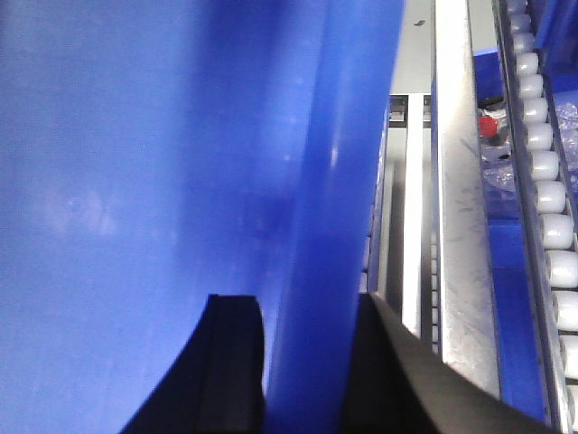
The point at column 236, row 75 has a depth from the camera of 27cm.
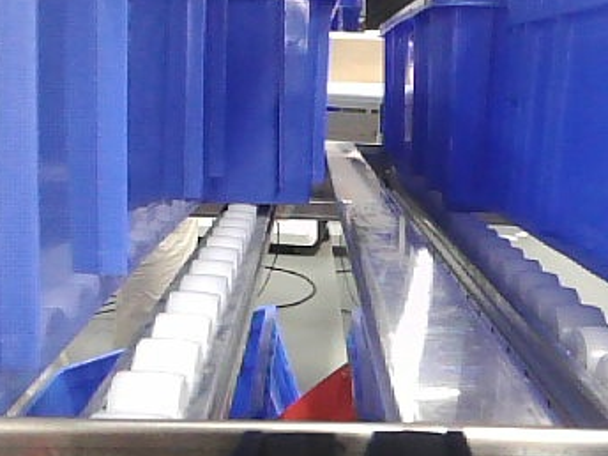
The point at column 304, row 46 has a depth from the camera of 68cm.
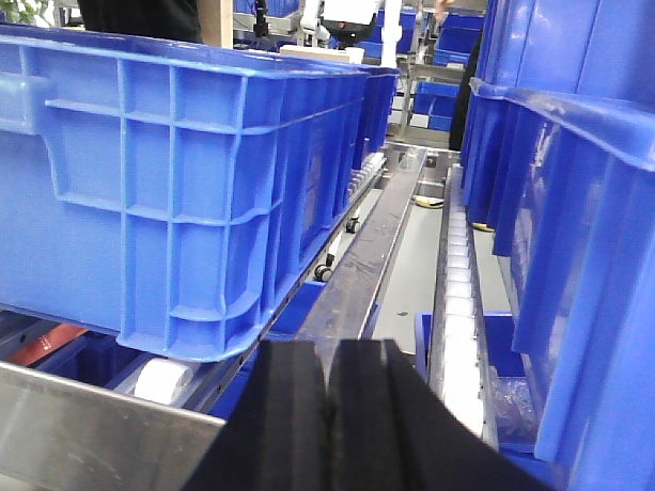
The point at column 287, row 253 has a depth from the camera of 40cm.
